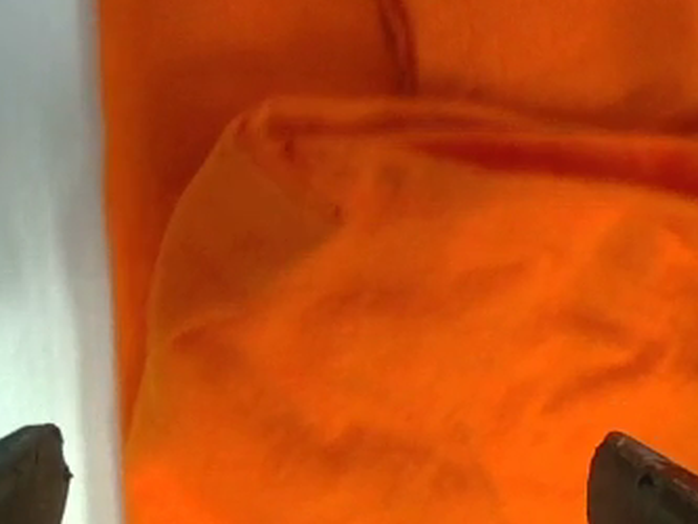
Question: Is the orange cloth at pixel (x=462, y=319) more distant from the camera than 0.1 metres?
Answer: yes

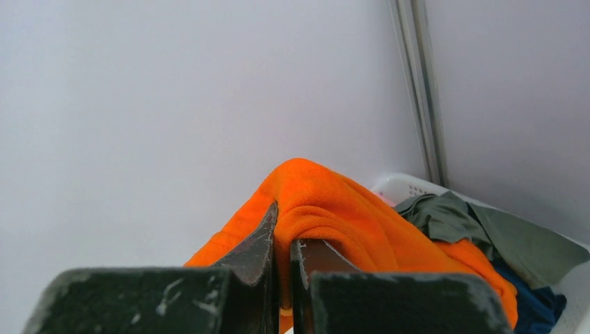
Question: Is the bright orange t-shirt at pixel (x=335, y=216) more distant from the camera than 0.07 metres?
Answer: yes

